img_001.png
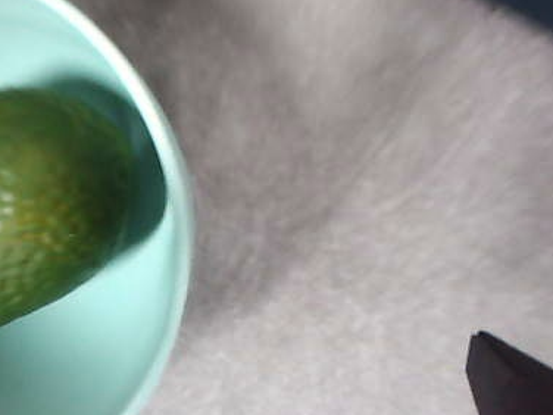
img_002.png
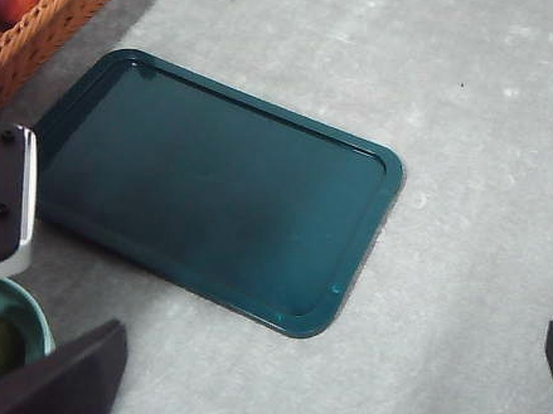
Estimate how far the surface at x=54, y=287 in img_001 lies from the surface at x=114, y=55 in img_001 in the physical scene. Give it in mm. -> Approximately 54 millimetres.
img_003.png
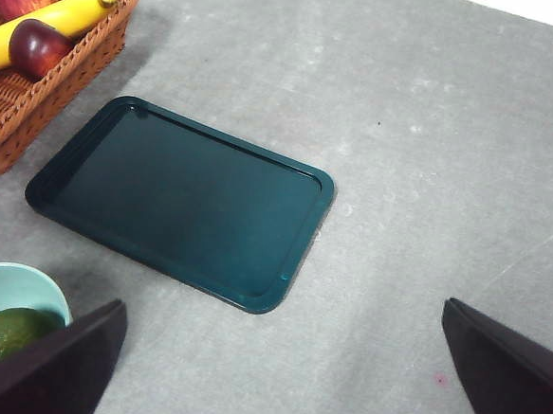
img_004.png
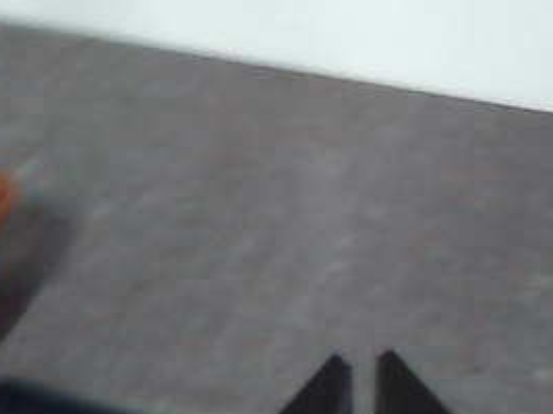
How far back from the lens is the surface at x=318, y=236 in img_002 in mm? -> Approximately 396 millimetres.
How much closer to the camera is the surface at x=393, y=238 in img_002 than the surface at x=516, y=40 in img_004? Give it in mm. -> 341 millimetres.
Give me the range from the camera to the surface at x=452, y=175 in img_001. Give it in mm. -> Approximately 178 millimetres.
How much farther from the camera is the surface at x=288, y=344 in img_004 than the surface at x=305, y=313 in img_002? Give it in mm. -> 222 millimetres.
